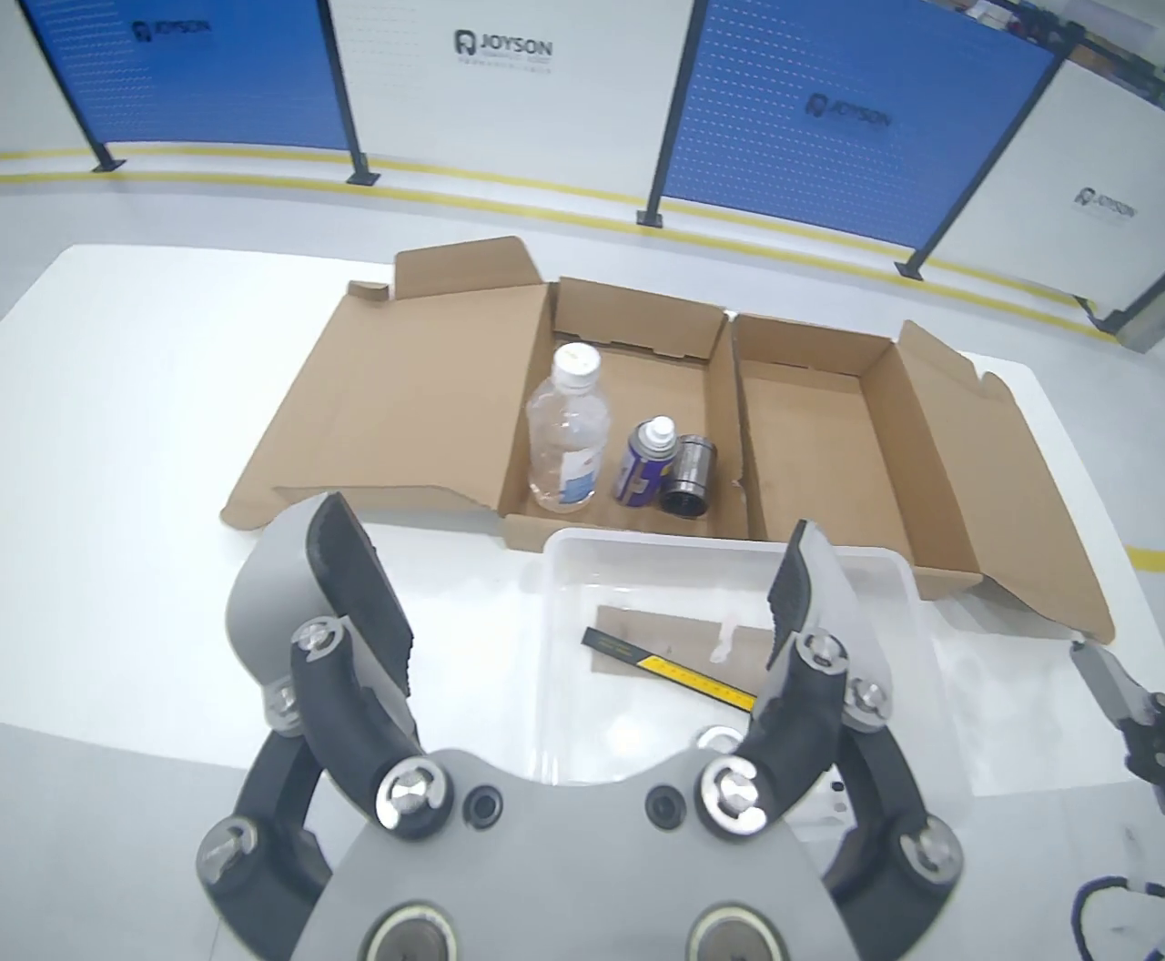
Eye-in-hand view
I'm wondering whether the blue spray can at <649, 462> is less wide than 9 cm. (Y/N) Y
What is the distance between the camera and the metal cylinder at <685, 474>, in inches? 16.6 in.
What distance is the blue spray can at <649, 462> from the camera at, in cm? About 38.0 cm.
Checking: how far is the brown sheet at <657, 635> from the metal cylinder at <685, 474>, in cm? ~15.3 cm
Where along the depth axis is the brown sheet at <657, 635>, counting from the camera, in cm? 39.3 cm or so.
